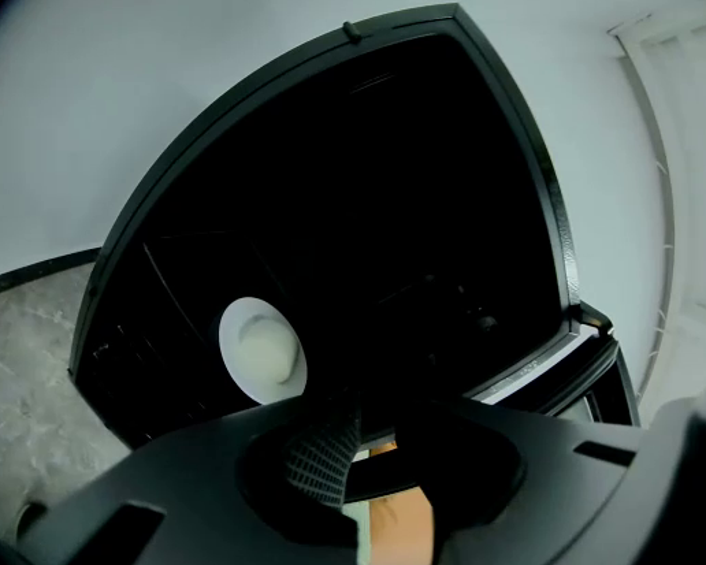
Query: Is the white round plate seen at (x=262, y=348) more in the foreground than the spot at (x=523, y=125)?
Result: no
